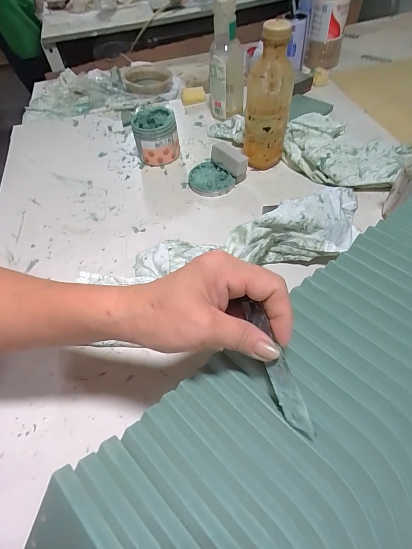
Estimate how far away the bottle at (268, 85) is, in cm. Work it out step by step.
Edges: (275, 18), (263, 170)
Real size ≈ 24.5 cm
Size in pixels = √((275 − 263)² + (170 − 18)²) = 152 px
Focal length ≈ 320 px
Depth = focal length × real size ÷ size in pixels = 320 × 24.5 ÷ 152 = 51.6 cm
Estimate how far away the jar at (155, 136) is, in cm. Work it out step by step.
Edges: (155, 106), (155, 166)
Real size ≈ 11.3 cm
Size in pixels = 166 − 106 = 60 px
Depth = focal length × real size ÷ size in pixels = 320 × 11.3 ÷ 60 = 60.3 cm
